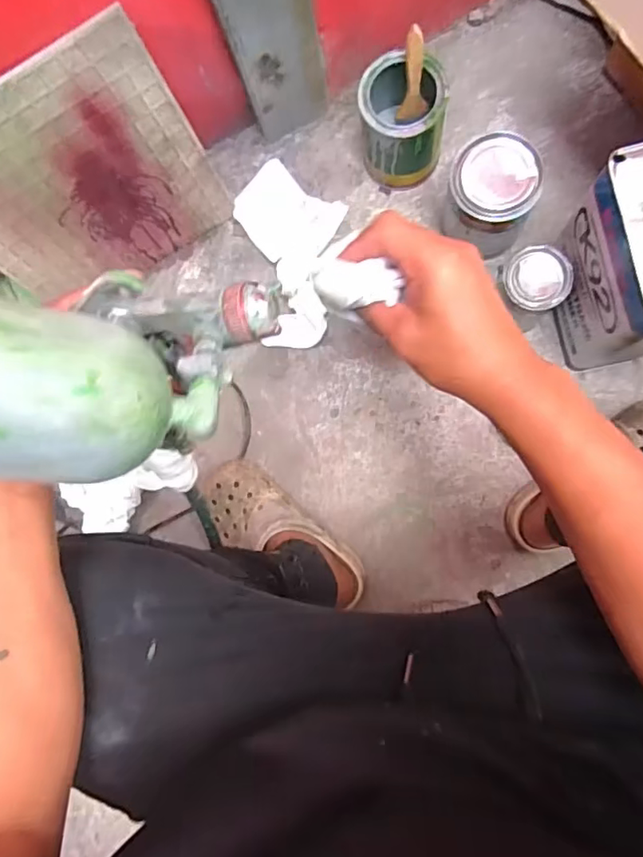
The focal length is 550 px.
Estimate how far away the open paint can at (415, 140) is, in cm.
71.3
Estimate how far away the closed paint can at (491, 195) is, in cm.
69.2
